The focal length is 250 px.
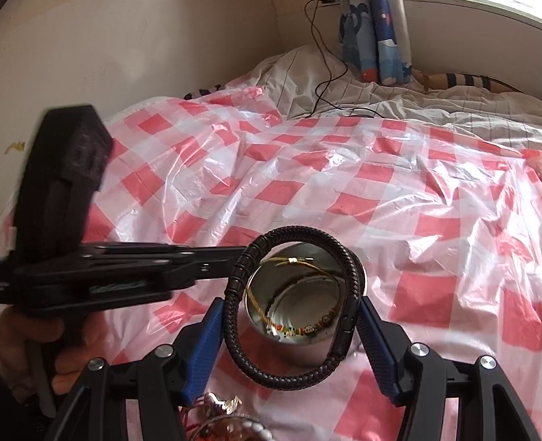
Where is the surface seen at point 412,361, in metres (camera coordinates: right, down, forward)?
(0.045, 0.045, 0.061)

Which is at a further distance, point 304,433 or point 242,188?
point 242,188

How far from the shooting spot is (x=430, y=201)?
0.932 ft

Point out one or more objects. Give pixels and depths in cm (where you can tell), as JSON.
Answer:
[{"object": "black braided bracelet", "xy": [294, 305]}, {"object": "checked plastic sheet", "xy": [431, 212], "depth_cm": 26.6}, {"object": "beaded string", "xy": [307, 330]}, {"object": "thin gold bangle", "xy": [290, 263]}]

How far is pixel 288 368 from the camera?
0.172 metres

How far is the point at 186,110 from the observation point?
48.0 centimetres

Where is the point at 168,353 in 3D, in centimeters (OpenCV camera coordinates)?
(-3.5, 4.3, 6.9)

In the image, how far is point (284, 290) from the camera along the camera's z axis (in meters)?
0.175

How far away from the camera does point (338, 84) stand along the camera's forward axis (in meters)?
0.702

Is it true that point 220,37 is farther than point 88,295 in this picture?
Yes

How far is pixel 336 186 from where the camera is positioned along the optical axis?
1.131 ft

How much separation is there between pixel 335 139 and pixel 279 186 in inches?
8.18

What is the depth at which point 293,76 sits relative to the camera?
2.247 ft

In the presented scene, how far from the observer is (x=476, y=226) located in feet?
0.683

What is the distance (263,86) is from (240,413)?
0.743m

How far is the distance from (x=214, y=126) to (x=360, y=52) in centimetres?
57.5

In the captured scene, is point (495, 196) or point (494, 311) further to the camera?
point (495, 196)

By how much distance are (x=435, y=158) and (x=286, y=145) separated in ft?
0.967
